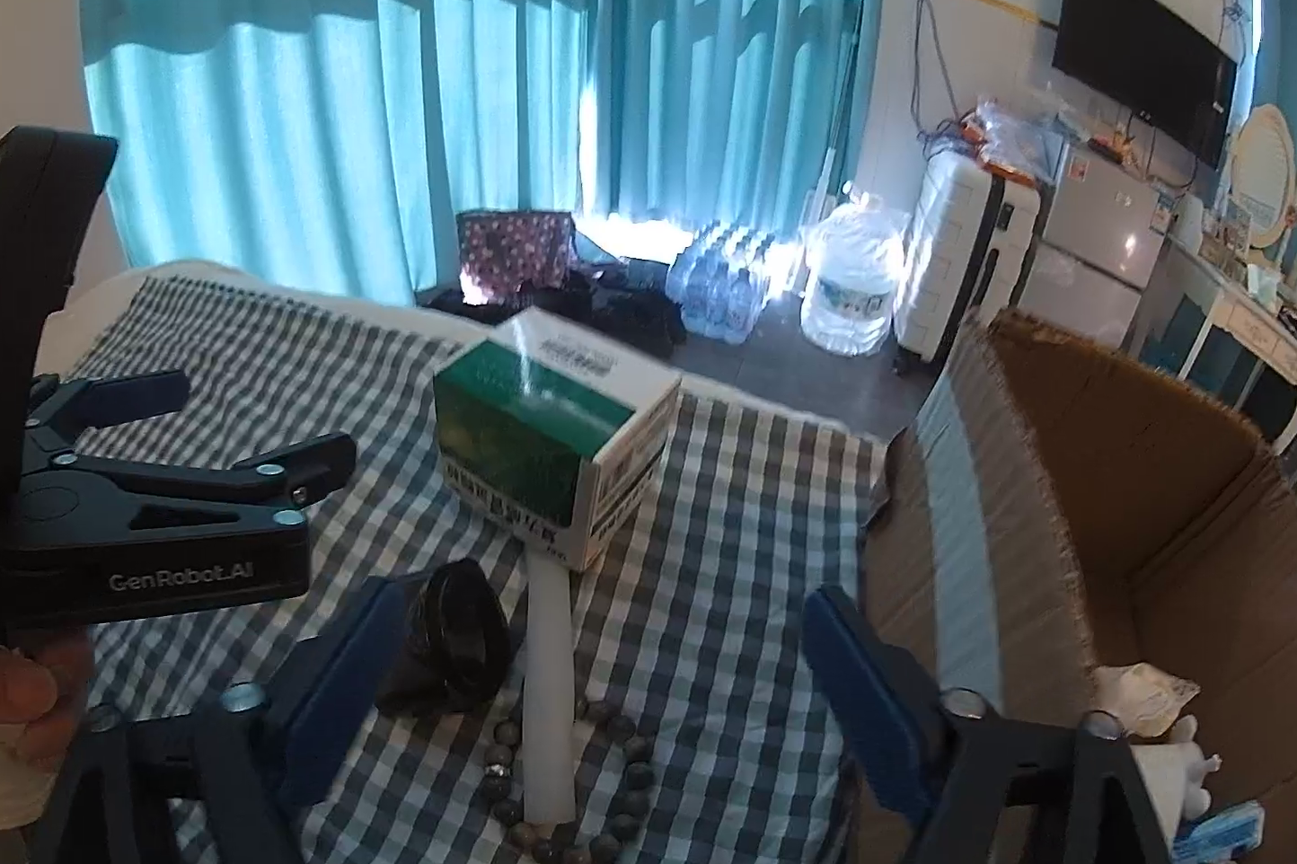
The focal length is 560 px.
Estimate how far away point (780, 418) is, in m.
0.327
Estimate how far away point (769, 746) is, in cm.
20.4
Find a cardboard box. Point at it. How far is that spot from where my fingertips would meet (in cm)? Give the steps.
Where the fingertips would meet: at (610, 586), depth ≈ 12.9 cm
Cardboard box: at (552, 419), depth ≈ 22.5 cm
Ahead = object depth - fingertip depth = 22.5 - 12.9 = 9.6 cm
Right of the fingertips ≈ -2.3 cm
Down from the fingertips ≈ -4.2 cm
Total distance = sqrt(ahead^2 + right^2 + down^2) = sqrt(9.6^2 + (-2.3)^2 + (-4.2)^2) = 10.7 cm
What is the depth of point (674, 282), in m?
1.505
